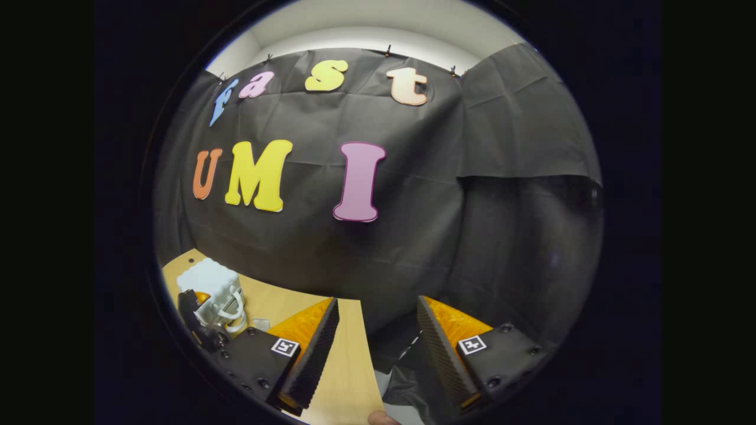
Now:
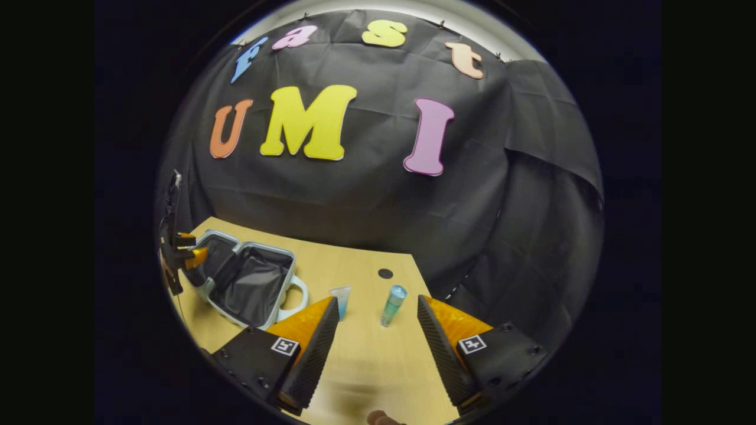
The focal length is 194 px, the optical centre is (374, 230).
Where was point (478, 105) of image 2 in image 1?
[417, 135]
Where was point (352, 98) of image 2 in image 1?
[289, 152]
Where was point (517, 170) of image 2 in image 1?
[473, 198]
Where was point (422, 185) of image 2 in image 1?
[358, 232]
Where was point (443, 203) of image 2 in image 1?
[387, 248]
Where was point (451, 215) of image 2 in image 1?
[398, 259]
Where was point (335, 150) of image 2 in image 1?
[276, 202]
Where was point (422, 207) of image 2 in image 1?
[363, 253]
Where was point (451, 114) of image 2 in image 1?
[382, 154]
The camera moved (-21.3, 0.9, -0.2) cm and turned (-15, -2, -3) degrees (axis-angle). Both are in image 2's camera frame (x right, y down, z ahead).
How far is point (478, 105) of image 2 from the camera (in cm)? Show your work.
Match in image 1: (417, 135)
Lens distortion: too large to triangulate
Depth by eye ≈ 57.1 cm
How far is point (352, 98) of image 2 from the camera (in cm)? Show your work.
Match in image 1: (289, 152)
Lens distortion: too large to triangulate
Depth by eye ≈ 55.3 cm
